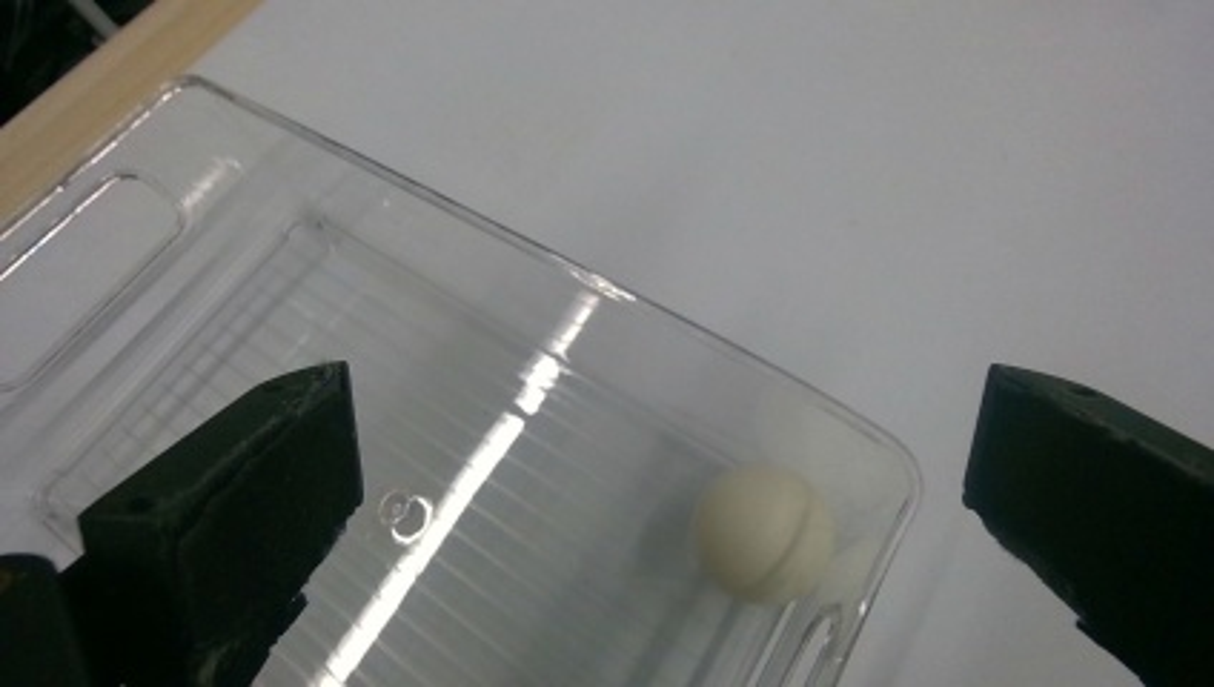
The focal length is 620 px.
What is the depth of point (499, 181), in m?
0.28
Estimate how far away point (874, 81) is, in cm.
28.4
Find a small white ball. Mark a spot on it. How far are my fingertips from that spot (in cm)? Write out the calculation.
Where the fingertips would meet: at (660, 384), depth ≈ 11.4 cm
Small white ball: at (760, 533), depth ≈ 16.8 cm
Forward = object depth - fingertip depth = 16.8 - 11.4 = 5.4 cm
Right of the fingertips ≈ 3.2 cm
Down from the fingertips ≈ 4.4 cm
Total distance = sqrt(forward^2 + right^2 + down^2) = sqrt(5.4^2 + 3.2^2 + 4.4^2) = 7.7 cm
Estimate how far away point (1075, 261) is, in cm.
24.0
